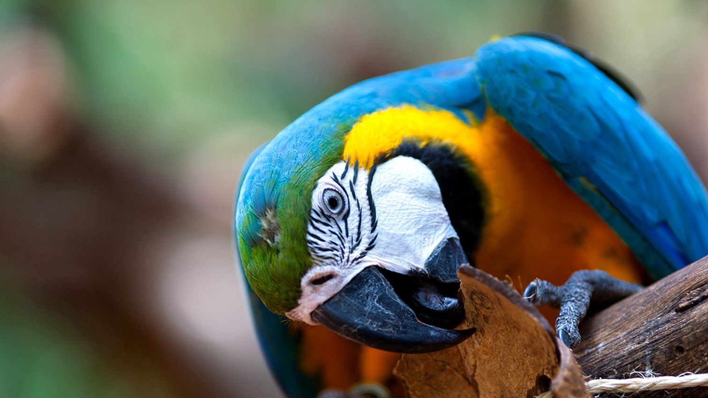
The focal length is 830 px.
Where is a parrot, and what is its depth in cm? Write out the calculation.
Location: (451, 206)
Opposite edges: (250, 304), (657, 126)
Span in the image = √((657 - 250)² + (304 - 126)²) = 444 px
Physical span ≈ 24.4 cm
Distance = focal length · physical span / span in the image = 830 · 24.4 / 444 = 45.6 cm
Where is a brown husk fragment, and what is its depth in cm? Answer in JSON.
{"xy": [506, 385], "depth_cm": 35.5}
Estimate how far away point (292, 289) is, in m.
0.388
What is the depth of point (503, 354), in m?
0.350
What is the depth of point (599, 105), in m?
0.480
